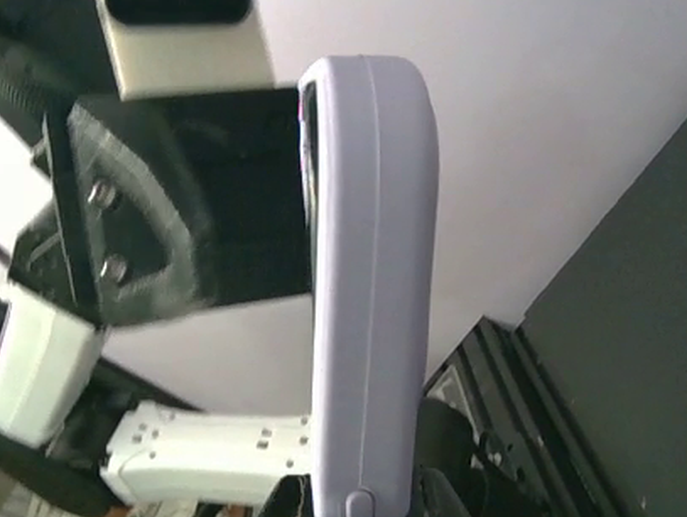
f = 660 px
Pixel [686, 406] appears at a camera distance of 41.6 centimetres.
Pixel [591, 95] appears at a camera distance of 66.2 centimetres.
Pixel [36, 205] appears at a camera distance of 67.1 centimetres.
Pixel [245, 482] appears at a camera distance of 43.4 centimetres.
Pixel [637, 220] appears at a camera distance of 58.6 centimetres.
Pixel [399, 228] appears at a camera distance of 7.0 centimetres.
